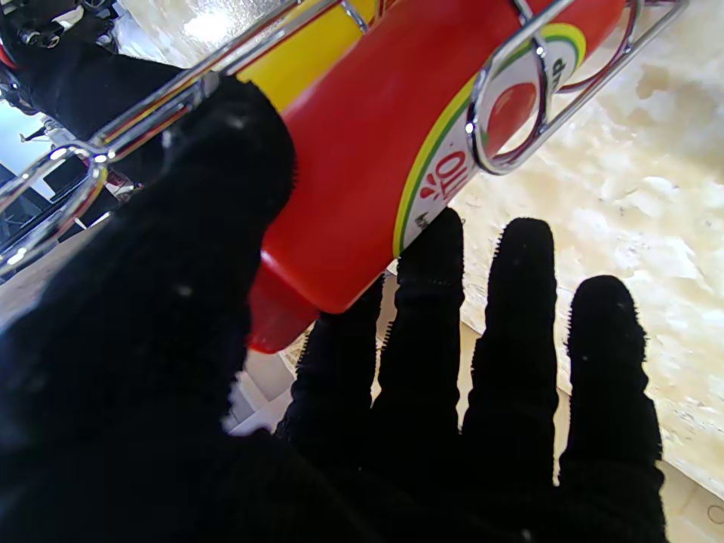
The real-world distance between the surface at (x=467, y=316) and the surface at (x=691, y=351) is approximately 0.25 metres.
The surface at (x=622, y=124) appears at a camera distance of 0.16 metres.
How much farther the surface at (x=185, y=29) is than the surface at (x=713, y=33) from the camera: 0.40 metres.
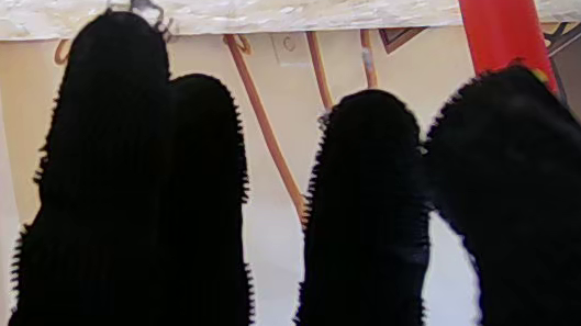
The real-world distance between the surface at (x=485, y=149) and the surface at (x=44, y=4) is approximately 0.37 metres.
The surface at (x=369, y=107) appears at a camera distance of 0.11 metres.
How much farther the surface at (x=93, y=12) is than the surface at (x=113, y=59) from the camera: 0.33 metres.
